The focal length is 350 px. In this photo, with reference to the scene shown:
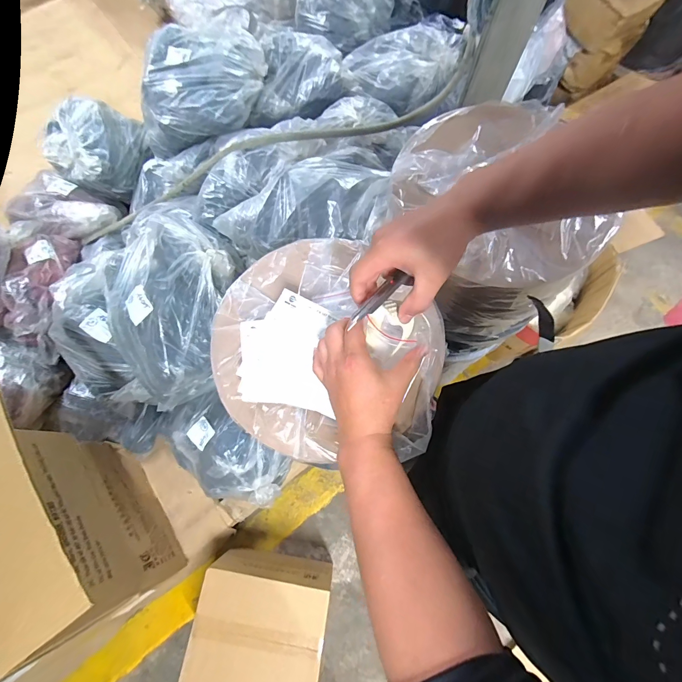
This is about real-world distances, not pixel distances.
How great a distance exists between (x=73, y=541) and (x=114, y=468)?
315mm

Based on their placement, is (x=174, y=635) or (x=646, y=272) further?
(x=646, y=272)

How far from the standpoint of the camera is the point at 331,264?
0.524 m

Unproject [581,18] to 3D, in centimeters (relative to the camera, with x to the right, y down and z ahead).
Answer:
(74.3, -99.7, 106.7)

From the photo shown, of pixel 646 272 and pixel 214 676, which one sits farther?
pixel 646 272

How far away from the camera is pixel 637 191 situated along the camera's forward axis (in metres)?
0.262

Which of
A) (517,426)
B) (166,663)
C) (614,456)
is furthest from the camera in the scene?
(166,663)

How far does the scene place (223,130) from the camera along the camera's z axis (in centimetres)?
107.6

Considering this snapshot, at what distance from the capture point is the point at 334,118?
894 millimetres

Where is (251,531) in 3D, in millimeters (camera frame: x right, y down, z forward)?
(-288, 613, 1108)

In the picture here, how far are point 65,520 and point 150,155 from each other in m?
1.157

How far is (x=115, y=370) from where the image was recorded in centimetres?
92.7

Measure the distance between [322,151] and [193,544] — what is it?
1.176 m

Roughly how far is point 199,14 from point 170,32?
21.12 inches

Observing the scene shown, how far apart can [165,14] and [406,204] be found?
183.6 cm

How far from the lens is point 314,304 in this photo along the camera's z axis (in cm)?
46.6

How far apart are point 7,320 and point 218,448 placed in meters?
0.672

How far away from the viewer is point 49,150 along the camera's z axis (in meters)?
1.123

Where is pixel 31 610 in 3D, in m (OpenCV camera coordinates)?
(-0.431, 0.376, 0.481)

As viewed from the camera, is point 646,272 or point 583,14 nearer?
point 583,14

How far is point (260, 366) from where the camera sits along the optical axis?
47.4 cm

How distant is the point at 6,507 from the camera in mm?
543

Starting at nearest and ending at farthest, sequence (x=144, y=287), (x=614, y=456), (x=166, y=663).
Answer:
(x=614, y=456), (x=144, y=287), (x=166, y=663)
